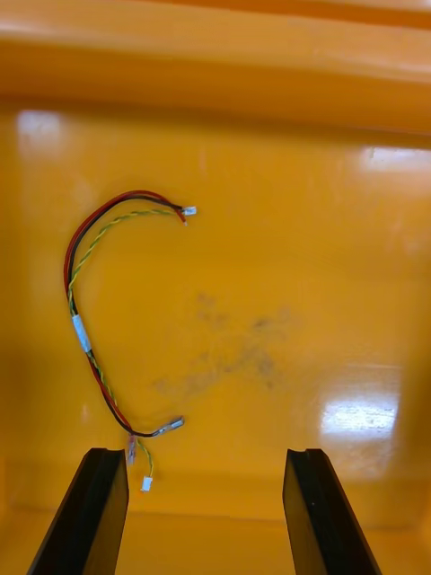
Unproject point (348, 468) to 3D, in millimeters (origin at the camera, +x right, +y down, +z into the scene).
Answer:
(98, 126, 244)

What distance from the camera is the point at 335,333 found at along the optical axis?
0.212 metres

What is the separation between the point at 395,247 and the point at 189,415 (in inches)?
6.27

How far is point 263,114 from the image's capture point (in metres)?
0.169

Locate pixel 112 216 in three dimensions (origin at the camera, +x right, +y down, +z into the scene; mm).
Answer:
(-51, -38, 189)

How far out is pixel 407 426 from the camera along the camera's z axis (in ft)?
0.769

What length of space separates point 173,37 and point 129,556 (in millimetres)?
279

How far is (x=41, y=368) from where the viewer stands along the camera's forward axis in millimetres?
216

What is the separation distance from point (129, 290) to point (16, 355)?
0.270ft

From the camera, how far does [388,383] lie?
0.224 meters

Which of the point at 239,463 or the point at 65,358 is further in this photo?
the point at 239,463

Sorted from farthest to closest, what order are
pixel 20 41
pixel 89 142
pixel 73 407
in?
pixel 73 407
pixel 89 142
pixel 20 41

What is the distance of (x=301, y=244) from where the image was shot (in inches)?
7.70

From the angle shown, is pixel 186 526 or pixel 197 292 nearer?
pixel 197 292

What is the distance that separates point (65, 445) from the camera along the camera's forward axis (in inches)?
9.16

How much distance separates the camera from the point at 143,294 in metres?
0.202

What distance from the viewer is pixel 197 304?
0.672 ft

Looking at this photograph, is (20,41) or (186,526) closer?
(20,41)

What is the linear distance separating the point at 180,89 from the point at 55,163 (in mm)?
79

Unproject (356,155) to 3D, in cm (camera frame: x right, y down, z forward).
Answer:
(7.7, -6.8, 18.2)

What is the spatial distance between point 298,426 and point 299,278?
0.330ft

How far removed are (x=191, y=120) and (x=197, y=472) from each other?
0.219 metres

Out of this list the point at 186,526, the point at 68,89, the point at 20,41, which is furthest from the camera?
the point at 186,526
